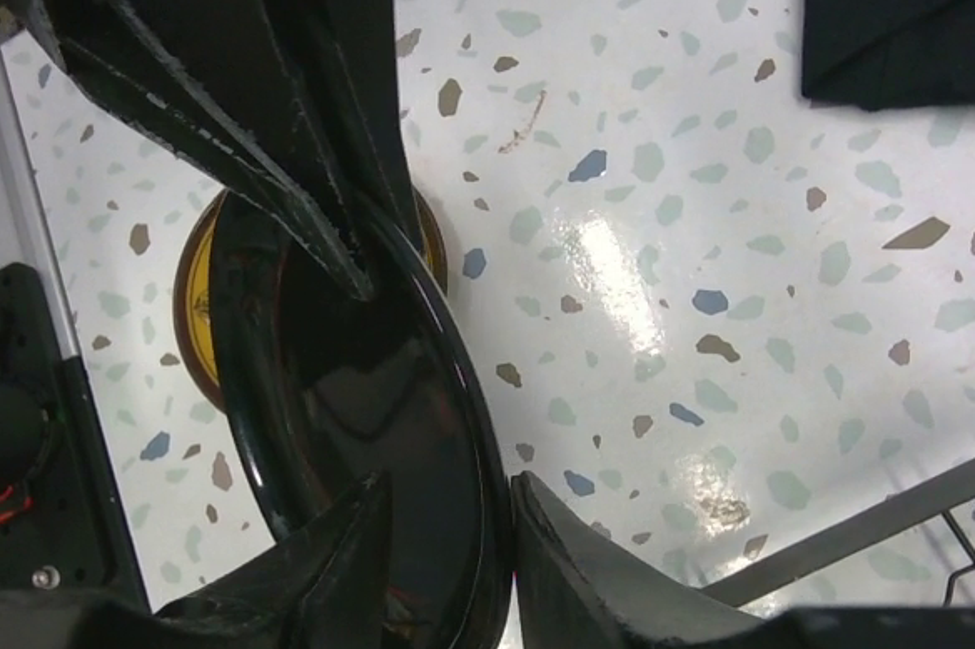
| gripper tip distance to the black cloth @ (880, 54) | 0.287 m. |
